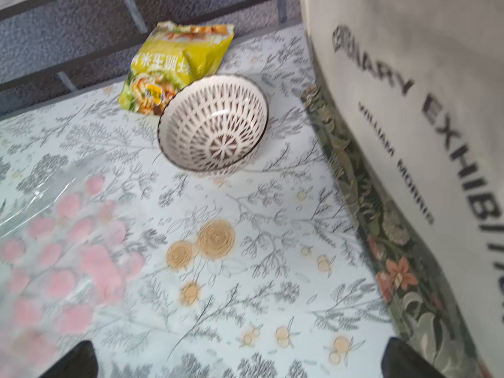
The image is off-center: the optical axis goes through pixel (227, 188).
I need the 3D location of the yellow snack packet in the camera's coordinate frame (x right, y down, z forward). What is it in cm? Answer: (-7.7, -14.7, 35.0)
